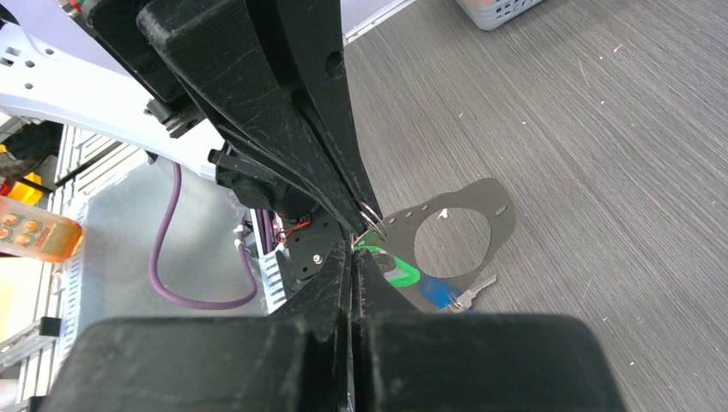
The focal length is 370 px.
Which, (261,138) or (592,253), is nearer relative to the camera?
(261,138)

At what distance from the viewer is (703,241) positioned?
0.289 m

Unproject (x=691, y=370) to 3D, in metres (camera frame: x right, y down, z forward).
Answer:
(0.239, 0.115, 0.264)

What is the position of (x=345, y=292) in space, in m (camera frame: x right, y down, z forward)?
(-0.004, 0.021, 0.096)

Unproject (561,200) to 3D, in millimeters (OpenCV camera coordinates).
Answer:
(189, -10, 345)

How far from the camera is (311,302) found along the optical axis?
89 millimetres

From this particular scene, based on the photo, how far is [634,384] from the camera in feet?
0.899

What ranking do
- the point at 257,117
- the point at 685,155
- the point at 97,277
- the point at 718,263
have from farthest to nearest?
the point at 97,277 > the point at 685,155 > the point at 718,263 > the point at 257,117

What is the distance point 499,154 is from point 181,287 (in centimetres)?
43.7

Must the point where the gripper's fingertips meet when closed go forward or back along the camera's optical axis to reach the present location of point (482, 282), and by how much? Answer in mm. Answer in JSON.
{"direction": "forward", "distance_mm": 197}

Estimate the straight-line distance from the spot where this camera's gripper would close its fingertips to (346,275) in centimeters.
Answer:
3.9

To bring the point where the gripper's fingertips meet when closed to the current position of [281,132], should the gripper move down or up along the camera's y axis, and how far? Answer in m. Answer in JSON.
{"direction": "up", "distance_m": 0.044}

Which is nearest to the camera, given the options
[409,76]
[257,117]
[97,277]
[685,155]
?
[257,117]

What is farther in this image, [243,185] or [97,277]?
[97,277]

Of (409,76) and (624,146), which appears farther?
(409,76)

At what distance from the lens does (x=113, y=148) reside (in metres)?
0.724

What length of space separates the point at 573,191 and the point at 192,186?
51.8cm

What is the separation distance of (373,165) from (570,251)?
0.230 m

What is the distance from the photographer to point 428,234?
0.386 meters

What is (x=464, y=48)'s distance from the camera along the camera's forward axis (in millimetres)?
462

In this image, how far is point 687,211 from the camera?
0.302 m

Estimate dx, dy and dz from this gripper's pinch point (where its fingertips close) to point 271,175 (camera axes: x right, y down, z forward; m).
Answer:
(-0.078, -0.050, 0.194)

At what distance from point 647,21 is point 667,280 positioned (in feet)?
0.882

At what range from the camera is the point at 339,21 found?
0.114 metres

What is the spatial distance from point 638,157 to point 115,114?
1.516 ft

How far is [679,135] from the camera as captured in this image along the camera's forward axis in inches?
12.81
